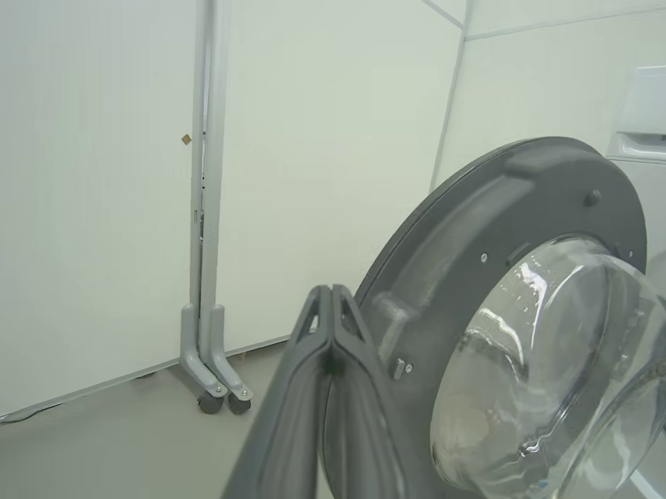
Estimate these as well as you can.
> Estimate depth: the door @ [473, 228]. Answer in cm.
Roughly 24.7 centimeters from the viewpoint.
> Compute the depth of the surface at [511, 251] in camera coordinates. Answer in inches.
It's about 10.3 inches away.
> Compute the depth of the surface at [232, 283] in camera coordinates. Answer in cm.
Close to 97.4 centimeters.
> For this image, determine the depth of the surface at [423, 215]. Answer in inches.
It's about 9.9 inches away.
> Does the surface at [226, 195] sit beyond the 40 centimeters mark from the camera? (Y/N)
Y.
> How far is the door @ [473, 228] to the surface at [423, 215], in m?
Somewhere around 0.036 meters.
